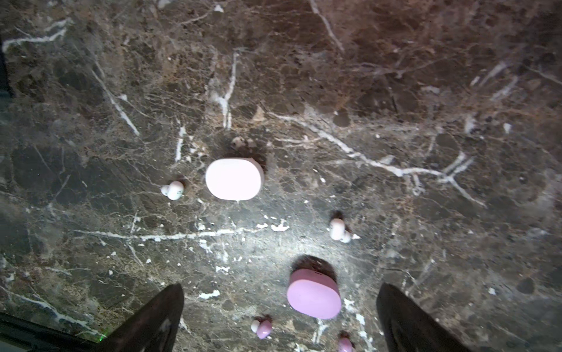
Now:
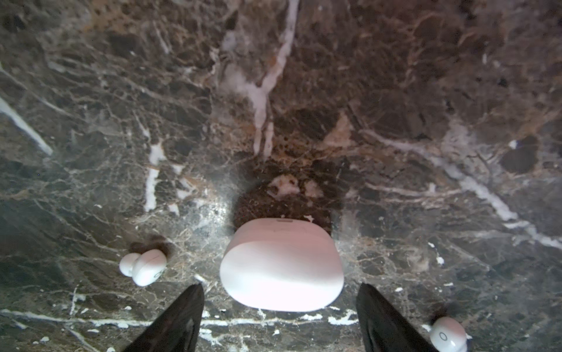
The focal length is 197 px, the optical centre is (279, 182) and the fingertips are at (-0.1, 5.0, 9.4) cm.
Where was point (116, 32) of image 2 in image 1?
[170, 82]
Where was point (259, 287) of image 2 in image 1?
[222, 181]
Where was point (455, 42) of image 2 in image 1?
[296, 73]
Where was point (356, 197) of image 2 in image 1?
[272, 145]
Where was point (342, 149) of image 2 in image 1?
[261, 122]
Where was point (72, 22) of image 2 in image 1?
[155, 81]
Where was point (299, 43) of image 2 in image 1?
[237, 80]
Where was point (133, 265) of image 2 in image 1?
[168, 188]
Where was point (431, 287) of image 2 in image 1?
[323, 199]
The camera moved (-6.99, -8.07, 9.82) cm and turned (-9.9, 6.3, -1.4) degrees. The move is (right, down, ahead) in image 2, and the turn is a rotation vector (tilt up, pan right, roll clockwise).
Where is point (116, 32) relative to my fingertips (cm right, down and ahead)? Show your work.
Same point in image 1: (170, 82)
Lens distortion: small, but non-square pixels can throw off triangulation
Depth by eye ~ 8.2 cm
Right of the camera ~ -6.8 cm
Down from the camera ~ -5.9 cm
From the fingertips = (right, down, depth) - fingertips = (-6.8, -5.9, 8.2) - (-0.1, 5.0, 9.4) = (-6.7, -10.9, -1.2) cm
Would the fingertips close on that exact spot? no
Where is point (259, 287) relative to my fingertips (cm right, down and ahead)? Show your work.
Same point in image 1: (222, 181)
Lens distortion: small
Corrected for the turn = (222, 181) rotated by (9.9, -6.3, 1.4) degrees = (197, 144)
Shift in y = 144 - 287 = -143 px
Pixels from centre = 144 - 182 = -38 px
Depth = (focal length * move down - pixels from centre * move ahead) / shift = (197 * (-8.07) - (-38) * 9.82) / (-143) = (-1589.79 - (-373.16)) / (-143) = -1216.63 / (-143) = 8.5 cm
Right of the camera ~ -0.9 cm
Down from the camera ~ 4.2 cm
From the fingertips = (right, down, depth) - fingertips = (-0.9, 4.2, 8.5) - (-0.1, 5.0, 9.4) = (-0.8, -0.8, -0.9) cm
Would the fingertips close on that exact spot? maybe
